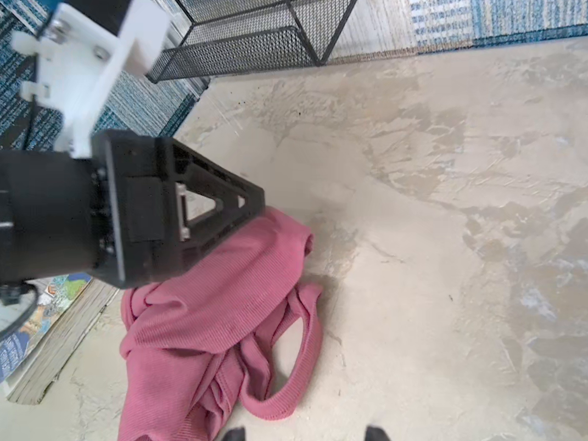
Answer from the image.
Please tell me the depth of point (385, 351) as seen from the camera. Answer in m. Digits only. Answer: 0.271
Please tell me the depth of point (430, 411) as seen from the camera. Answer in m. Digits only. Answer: 0.234
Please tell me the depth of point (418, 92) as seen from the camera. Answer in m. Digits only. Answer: 0.402
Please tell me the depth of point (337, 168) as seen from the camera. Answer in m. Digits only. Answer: 0.402
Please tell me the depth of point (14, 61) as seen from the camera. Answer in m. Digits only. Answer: 0.543
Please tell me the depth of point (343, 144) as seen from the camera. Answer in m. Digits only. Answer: 0.417
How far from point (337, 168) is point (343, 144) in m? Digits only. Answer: 0.033
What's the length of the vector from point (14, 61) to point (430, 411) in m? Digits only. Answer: 0.657
